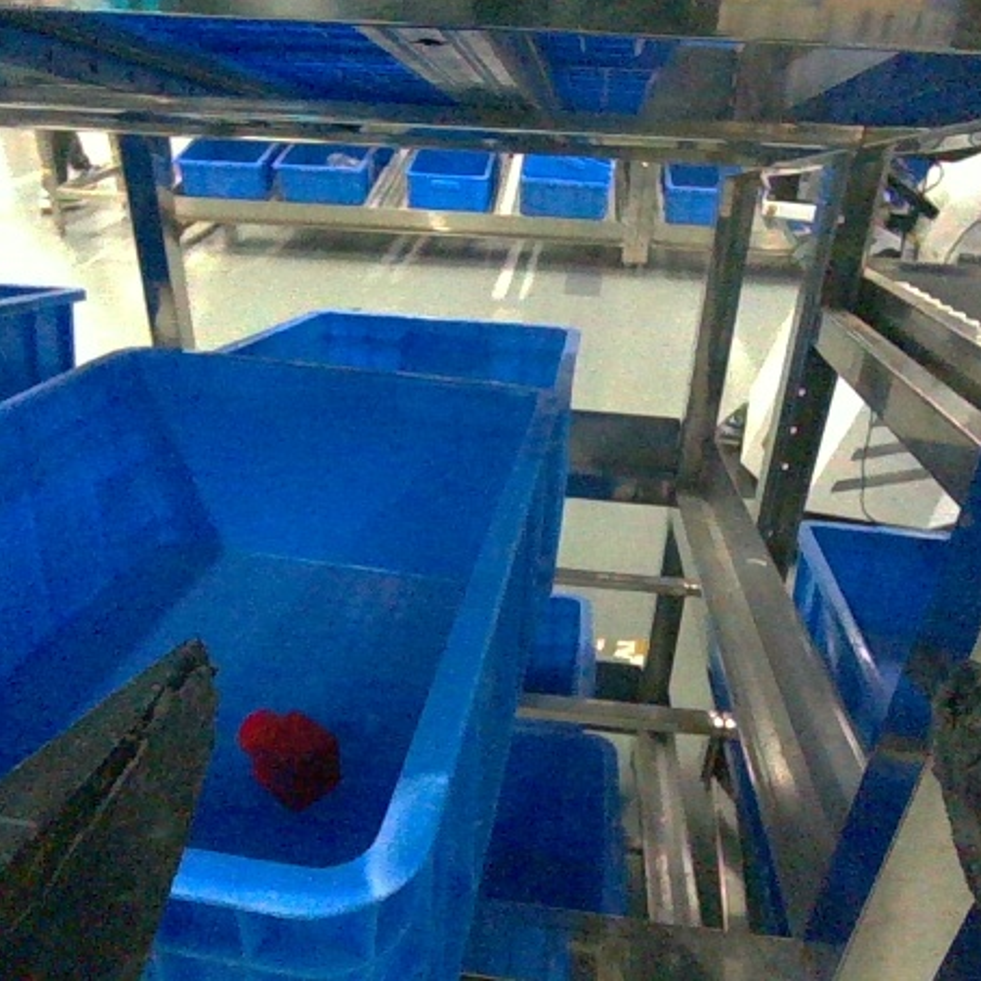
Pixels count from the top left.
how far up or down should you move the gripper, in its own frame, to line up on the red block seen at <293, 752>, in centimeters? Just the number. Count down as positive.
27.5

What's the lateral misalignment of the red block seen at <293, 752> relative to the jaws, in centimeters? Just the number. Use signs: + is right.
-11.8

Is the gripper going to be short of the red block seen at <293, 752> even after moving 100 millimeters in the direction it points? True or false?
True.

